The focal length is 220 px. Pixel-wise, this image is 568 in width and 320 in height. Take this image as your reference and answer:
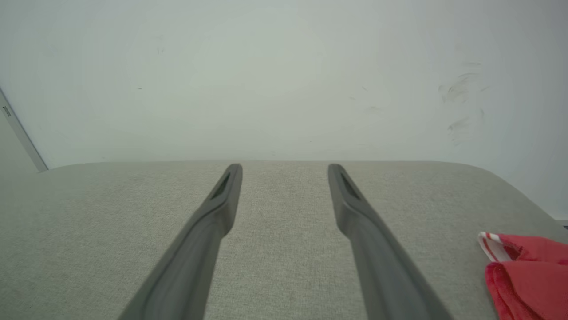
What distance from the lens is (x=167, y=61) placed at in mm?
579

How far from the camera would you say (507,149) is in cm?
53.5

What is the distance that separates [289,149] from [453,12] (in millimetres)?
481

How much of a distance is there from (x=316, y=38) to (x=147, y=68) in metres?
0.466

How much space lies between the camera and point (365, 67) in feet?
1.674

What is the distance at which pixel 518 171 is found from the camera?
1.818 feet

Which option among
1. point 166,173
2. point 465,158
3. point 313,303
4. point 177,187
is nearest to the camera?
point 313,303

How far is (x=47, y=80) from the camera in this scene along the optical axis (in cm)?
66.9

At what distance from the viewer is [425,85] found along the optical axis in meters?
0.504

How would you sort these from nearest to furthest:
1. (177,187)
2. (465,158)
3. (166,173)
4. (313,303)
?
(313,303)
(177,187)
(166,173)
(465,158)

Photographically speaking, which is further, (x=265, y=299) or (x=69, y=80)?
(x=69, y=80)

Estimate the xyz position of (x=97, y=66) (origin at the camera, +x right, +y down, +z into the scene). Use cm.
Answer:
(-55.1, -27.2, 62.0)

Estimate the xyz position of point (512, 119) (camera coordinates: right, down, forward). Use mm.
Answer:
(556, -94, 502)

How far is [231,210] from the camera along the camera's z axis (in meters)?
0.087

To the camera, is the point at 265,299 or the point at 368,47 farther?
the point at 368,47

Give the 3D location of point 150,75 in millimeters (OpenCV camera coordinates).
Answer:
(-376, -235, 604)

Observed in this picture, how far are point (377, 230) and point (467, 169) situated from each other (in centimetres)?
45.6

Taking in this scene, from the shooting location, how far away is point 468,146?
54.8cm

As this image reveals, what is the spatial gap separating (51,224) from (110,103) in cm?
47.0

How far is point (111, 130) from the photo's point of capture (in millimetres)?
713

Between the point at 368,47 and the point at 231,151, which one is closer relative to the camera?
the point at 368,47

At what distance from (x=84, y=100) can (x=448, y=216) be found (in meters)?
0.986

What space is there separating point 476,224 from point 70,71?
3.425 ft
